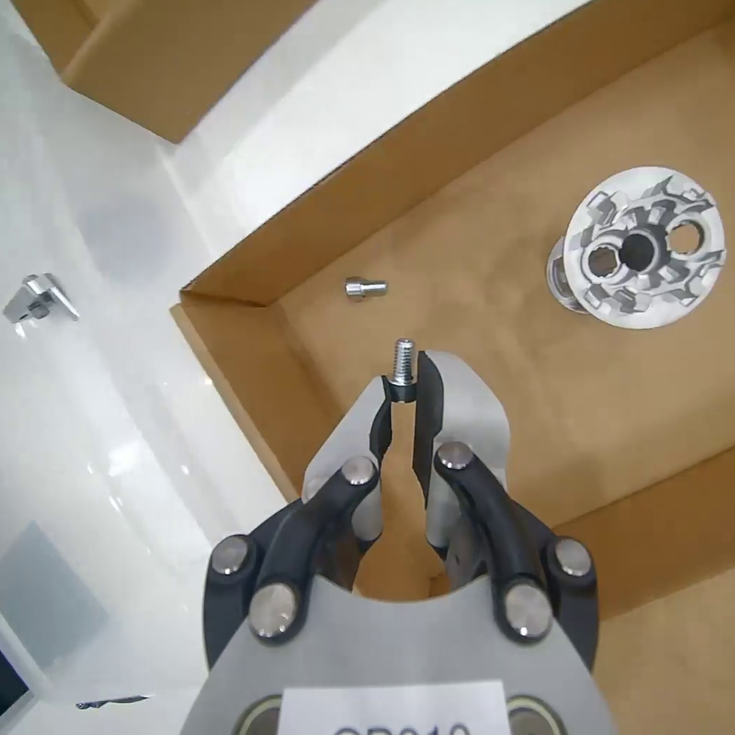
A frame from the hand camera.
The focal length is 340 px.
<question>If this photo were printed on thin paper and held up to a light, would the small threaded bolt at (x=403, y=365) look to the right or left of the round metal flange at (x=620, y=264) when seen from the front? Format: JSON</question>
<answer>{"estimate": "left"}</answer>
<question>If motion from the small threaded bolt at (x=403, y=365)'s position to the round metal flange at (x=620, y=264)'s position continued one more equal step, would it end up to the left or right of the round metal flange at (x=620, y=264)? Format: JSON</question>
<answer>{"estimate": "right"}</answer>
